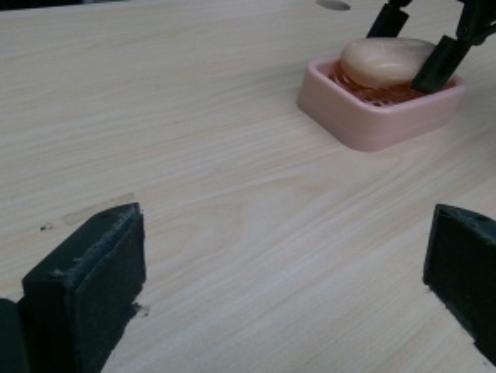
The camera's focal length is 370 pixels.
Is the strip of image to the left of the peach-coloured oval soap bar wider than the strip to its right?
yes
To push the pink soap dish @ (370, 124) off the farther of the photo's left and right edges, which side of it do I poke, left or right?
right
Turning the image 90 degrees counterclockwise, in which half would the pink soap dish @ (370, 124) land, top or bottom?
top
